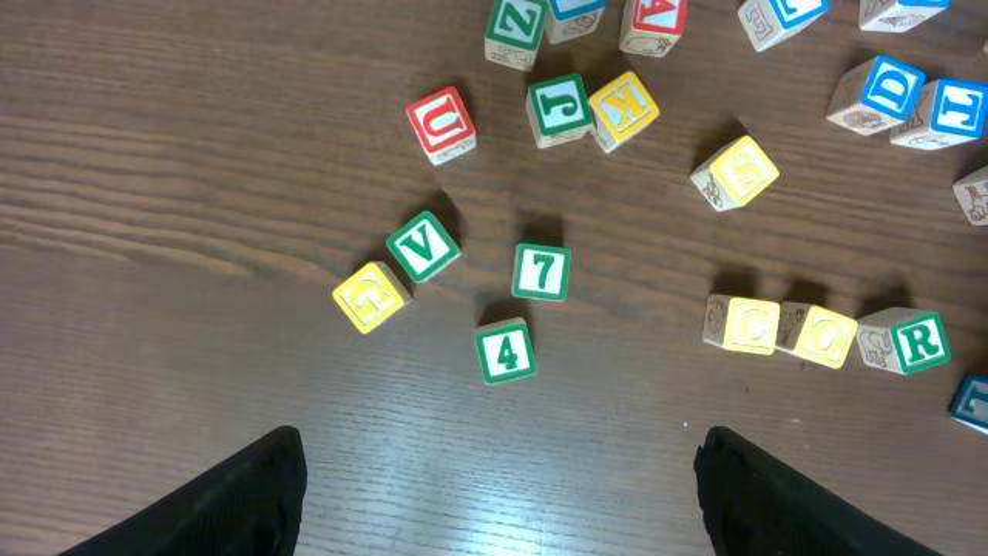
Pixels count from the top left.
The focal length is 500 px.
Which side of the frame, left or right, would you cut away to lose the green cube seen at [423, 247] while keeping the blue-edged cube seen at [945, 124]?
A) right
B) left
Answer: B) left
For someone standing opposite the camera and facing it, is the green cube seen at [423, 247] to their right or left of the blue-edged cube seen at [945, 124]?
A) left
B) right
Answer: B) right
